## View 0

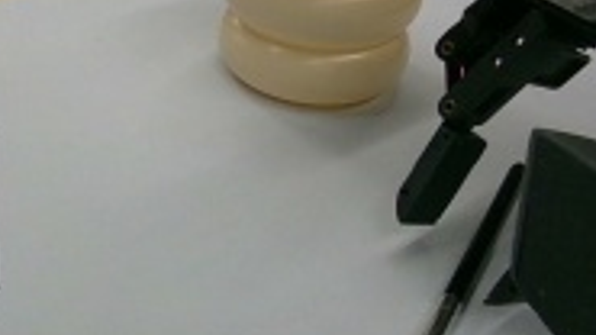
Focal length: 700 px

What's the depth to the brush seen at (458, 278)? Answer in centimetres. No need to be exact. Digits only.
27
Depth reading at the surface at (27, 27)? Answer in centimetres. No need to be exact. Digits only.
39
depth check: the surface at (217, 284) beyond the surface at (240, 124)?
No.
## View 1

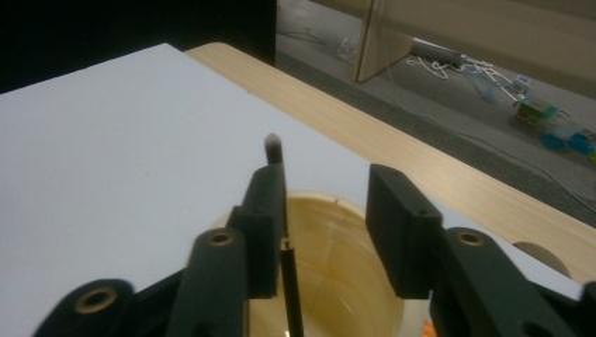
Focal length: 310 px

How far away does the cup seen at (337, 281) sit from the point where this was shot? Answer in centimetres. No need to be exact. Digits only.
18
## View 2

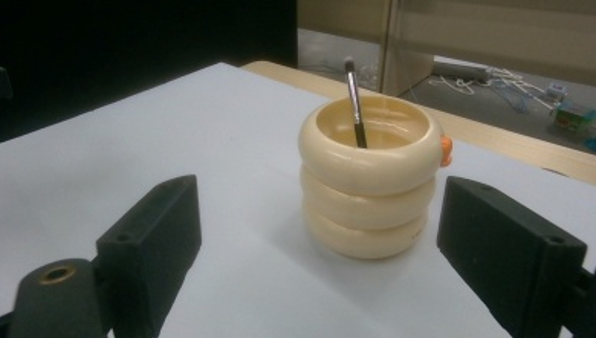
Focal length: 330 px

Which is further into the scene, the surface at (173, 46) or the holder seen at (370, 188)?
surface at (173, 46)
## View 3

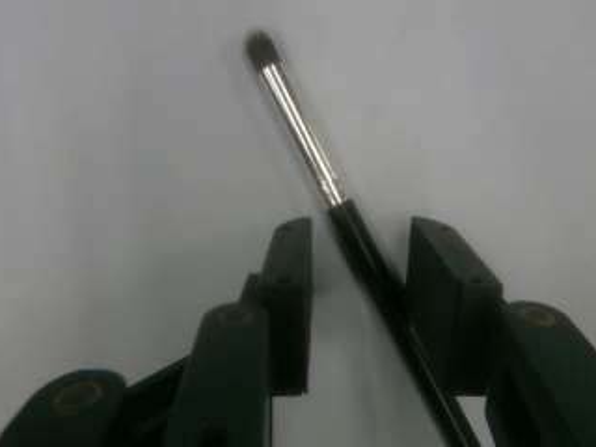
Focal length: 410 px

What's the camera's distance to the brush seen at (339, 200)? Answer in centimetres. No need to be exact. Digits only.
11
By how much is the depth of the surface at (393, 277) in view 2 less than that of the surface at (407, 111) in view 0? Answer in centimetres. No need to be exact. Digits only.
13
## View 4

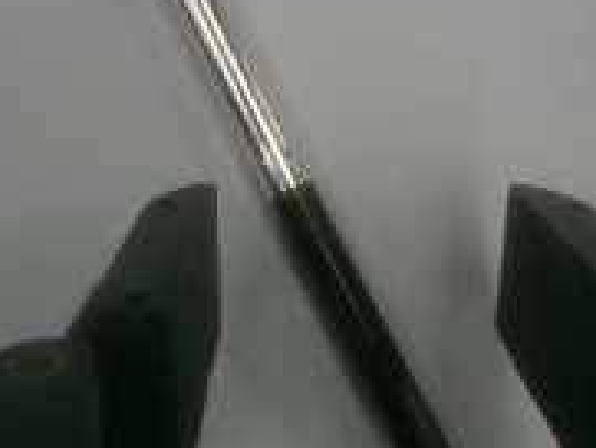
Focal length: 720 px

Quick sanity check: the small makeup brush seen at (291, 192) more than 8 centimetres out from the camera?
Yes.
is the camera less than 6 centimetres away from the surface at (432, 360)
No.
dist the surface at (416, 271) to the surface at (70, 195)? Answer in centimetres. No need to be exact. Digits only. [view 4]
6
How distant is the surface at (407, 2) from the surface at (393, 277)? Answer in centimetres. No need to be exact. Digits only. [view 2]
153
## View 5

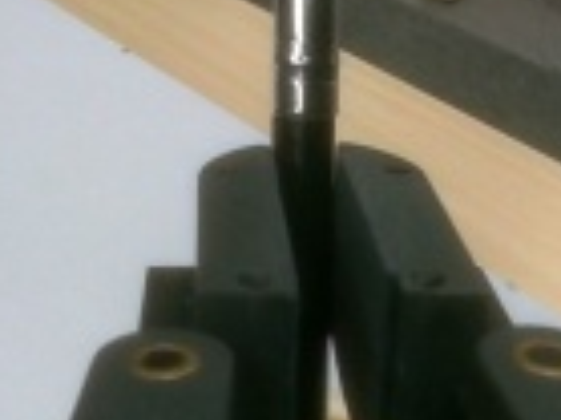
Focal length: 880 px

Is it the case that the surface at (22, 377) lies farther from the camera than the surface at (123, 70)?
No.
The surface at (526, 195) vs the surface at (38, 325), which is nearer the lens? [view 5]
surface at (38, 325)
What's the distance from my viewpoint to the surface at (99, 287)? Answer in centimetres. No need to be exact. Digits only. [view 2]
6
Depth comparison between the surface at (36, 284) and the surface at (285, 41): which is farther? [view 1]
surface at (285, 41)
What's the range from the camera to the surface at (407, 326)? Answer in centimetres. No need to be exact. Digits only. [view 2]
21
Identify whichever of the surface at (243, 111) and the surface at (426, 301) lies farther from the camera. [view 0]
surface at (243, 111)
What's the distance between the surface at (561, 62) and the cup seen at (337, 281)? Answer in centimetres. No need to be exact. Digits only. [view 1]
135
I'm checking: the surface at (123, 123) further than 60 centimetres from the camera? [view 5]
No.
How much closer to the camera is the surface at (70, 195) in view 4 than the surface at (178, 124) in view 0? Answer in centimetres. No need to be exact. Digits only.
22
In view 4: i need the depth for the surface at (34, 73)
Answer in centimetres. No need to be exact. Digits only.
11
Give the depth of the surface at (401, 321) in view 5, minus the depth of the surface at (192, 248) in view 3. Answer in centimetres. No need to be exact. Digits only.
-3
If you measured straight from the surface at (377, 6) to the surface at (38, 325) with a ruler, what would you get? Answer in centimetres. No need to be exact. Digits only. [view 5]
149
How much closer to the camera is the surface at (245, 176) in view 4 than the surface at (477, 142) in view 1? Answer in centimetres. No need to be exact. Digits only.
128
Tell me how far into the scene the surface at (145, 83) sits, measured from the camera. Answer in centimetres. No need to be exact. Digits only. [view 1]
38
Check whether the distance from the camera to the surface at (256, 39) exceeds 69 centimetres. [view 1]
Yes.
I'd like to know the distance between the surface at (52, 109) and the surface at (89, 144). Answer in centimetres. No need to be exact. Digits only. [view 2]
44
